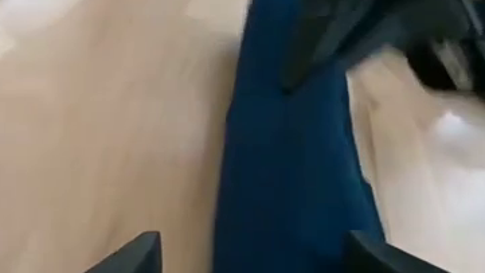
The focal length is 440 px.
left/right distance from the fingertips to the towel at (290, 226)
It comes to 1.3 centimetres right.

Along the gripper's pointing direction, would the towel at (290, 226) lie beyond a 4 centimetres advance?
no

